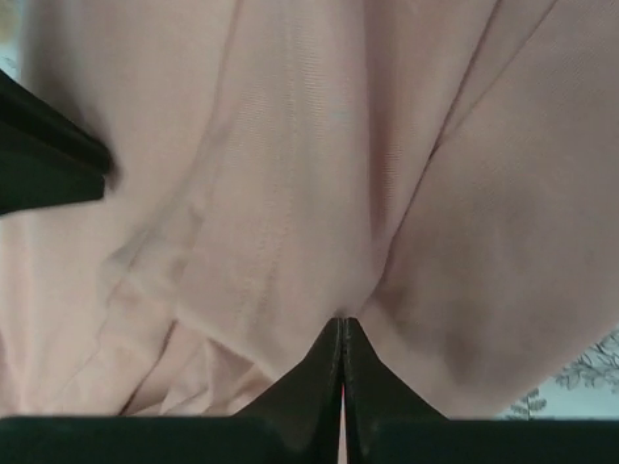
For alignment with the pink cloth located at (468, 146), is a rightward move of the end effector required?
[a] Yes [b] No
a

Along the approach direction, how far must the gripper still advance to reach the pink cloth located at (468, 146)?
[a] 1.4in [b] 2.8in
a

